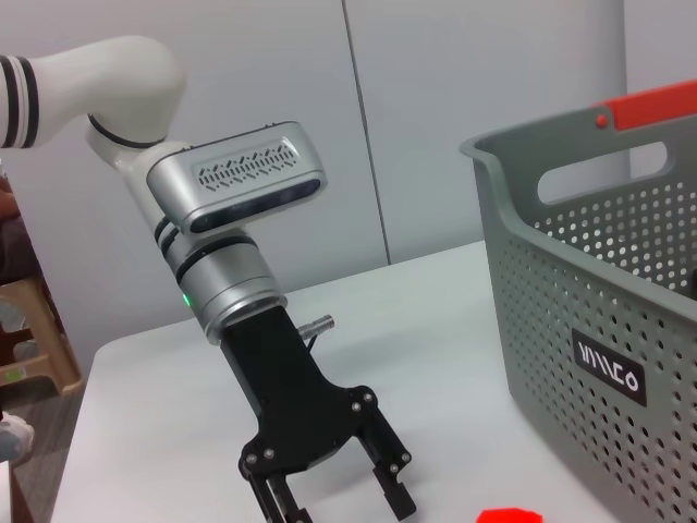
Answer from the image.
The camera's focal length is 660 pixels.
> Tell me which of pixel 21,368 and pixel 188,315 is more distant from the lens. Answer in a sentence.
Pixel 21,368, it's more distant.
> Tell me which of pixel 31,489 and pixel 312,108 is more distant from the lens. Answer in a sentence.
Pixel 31,489, it's more distant.
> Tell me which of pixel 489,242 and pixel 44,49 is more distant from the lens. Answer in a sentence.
Pixel 44,49, it's more distant.
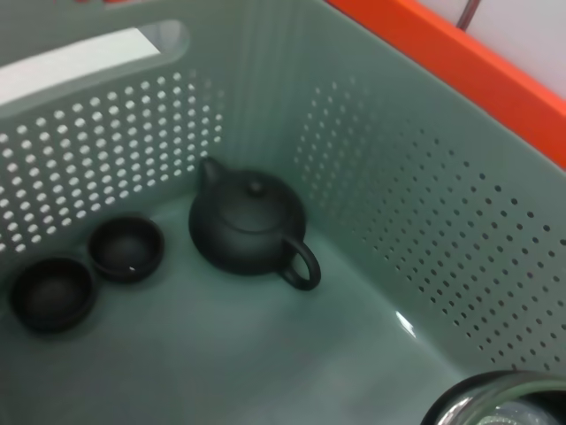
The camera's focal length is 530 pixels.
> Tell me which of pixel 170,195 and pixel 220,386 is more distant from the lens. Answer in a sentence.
Pixel 170,195, it's more distant.
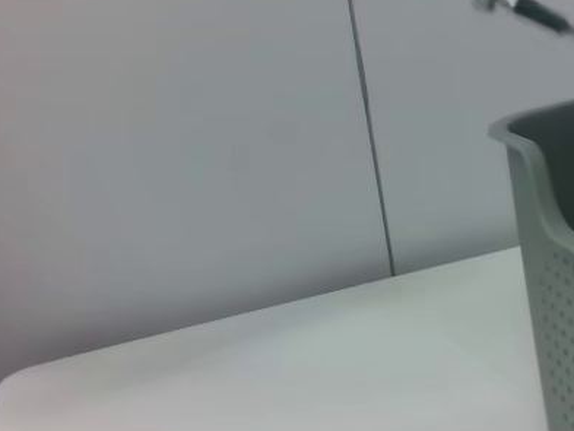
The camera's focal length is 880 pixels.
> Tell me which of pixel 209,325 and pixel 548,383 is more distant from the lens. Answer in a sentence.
Pixel 209,325, it's more distant.
